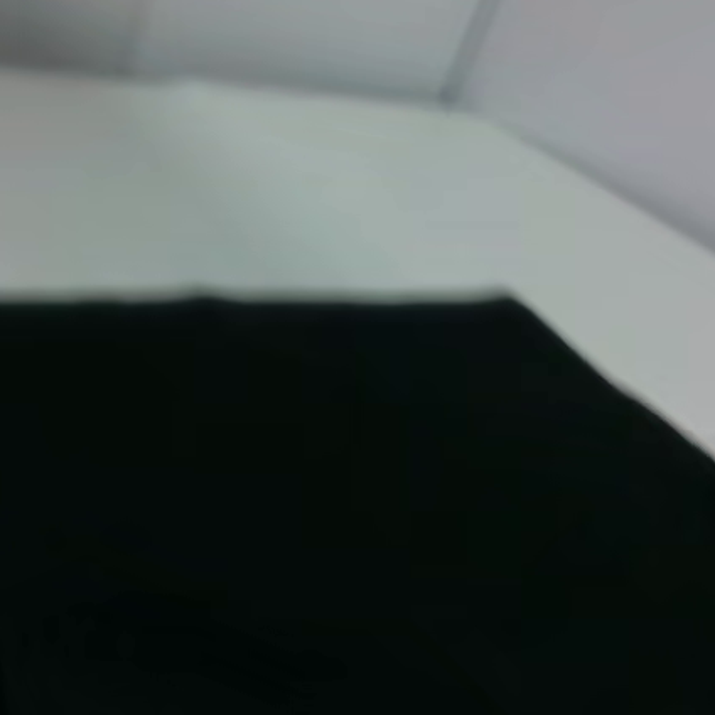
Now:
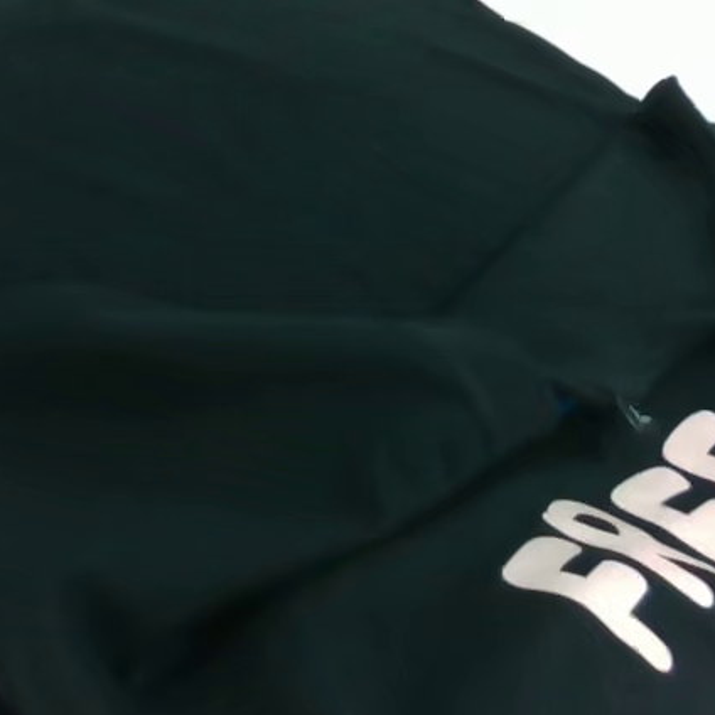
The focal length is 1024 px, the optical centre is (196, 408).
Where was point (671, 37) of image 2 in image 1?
out of view
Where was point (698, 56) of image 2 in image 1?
out of view
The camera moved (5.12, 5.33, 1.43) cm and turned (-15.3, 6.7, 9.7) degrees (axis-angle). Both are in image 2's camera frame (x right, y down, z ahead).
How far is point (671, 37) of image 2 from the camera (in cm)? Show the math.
In image 1: out of view, so can't triangulate
Depth: about 61.7 cm
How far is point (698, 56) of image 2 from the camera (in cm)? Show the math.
In image 1: out of view, so can't triangulate
Depth: about 60.5 cm
